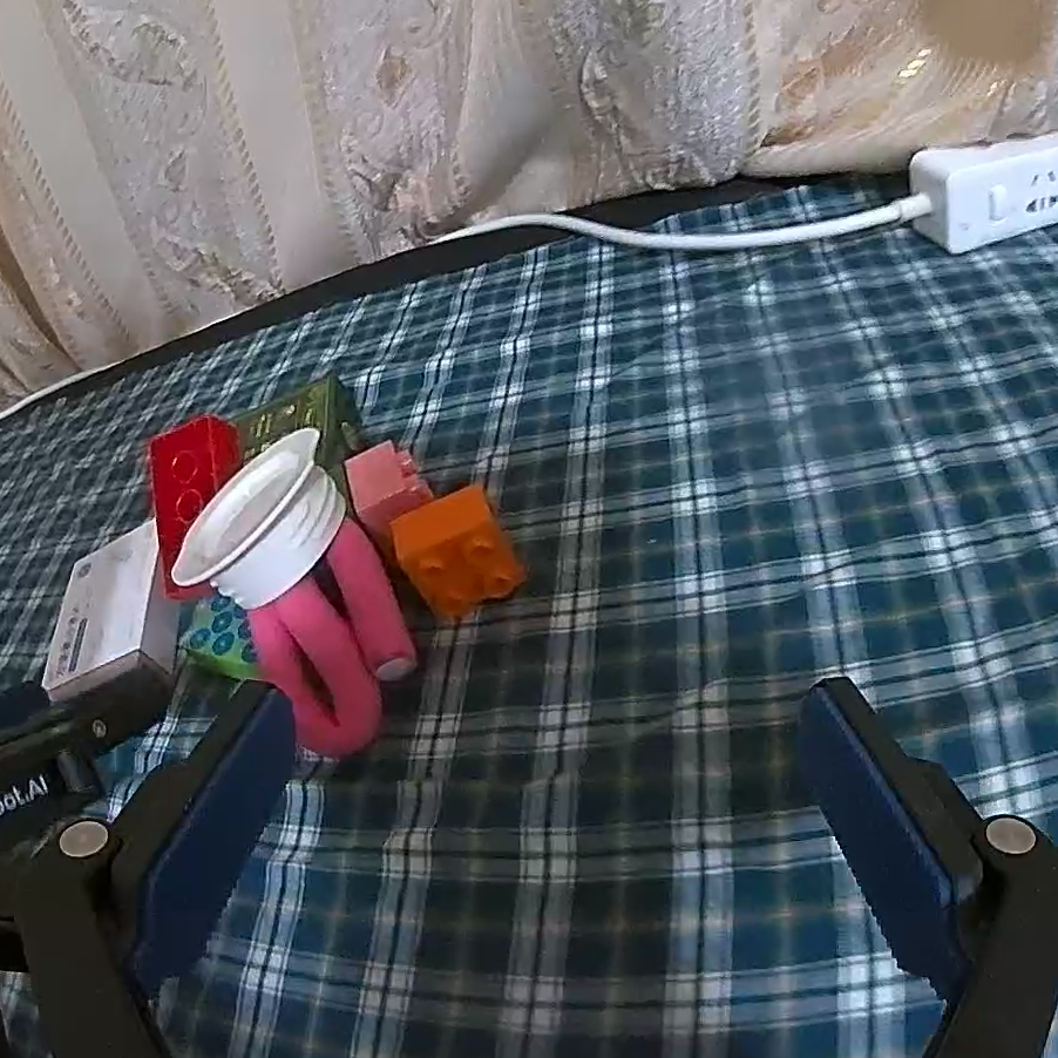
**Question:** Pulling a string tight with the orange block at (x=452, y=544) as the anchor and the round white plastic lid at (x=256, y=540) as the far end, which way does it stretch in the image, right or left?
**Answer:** left

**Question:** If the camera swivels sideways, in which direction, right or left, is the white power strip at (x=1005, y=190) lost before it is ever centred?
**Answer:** left

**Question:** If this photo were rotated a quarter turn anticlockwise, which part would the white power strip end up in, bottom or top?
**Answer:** top

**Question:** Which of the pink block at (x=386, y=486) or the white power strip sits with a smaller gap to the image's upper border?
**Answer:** the white power strip

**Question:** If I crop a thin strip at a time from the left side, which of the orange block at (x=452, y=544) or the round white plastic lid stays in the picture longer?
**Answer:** the orange block

